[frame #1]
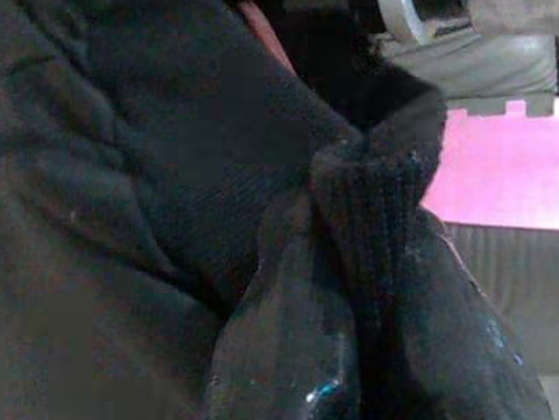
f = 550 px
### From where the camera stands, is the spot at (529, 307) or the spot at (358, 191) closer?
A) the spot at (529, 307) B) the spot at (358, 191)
B) the spot at (358, 191)

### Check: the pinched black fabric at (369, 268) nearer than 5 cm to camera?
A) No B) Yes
A) No

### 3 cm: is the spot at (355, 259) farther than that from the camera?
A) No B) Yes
B) Yes

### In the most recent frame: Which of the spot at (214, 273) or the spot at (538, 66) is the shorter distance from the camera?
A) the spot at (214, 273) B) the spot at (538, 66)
A) the spot at (214, 273)

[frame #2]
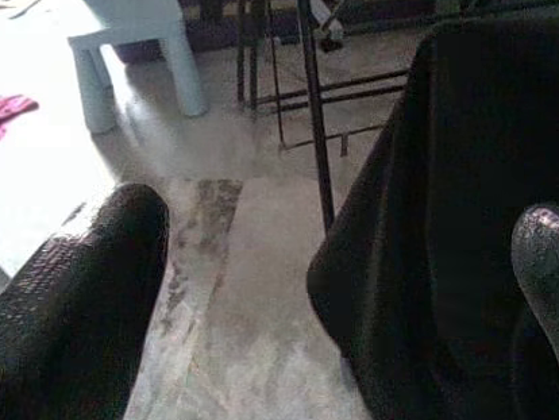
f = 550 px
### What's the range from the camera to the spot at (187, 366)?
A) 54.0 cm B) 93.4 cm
B) 93.4 cm

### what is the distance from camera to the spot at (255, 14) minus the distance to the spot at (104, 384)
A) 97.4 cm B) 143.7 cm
A) 97.4 cm

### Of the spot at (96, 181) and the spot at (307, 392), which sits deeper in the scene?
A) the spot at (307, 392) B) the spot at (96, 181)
B) the spot at (96, 181)

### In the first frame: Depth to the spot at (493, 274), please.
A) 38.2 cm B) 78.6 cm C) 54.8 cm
B) 78.6 cm

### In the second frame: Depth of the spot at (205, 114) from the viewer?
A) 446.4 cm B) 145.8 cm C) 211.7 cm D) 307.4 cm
B) 145.8 cm

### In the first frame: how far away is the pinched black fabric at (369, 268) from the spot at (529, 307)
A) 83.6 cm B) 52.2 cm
A) 83.6 cm

